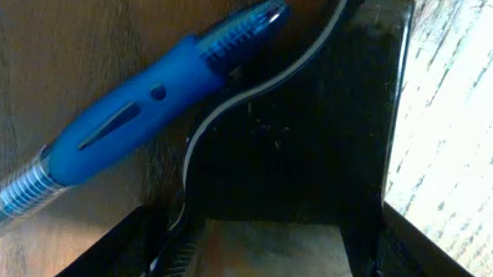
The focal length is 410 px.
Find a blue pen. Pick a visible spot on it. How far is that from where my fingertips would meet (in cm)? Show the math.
Where the fingertips would meet: pixel (260, 233), depth: about 9.5 cm
Blue pen: pixel (125, 117), depth: about 7.7 cm
Ahead = object depth - fingertip depth = 7.7 - 9.5 = -1.8 cm
Right of the fingertips: about -2.6 cm
Down from the fingertips: about -2.8 cm
Total distance = sqrt(ahead^2 + right^2 + down^2) = sqrt((-1.8)^2 + (-2.6)^2 + (-2.8)^2) = 4.2 cm
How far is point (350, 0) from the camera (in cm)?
6.4
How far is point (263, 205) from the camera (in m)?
0.078
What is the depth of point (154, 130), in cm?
7.9
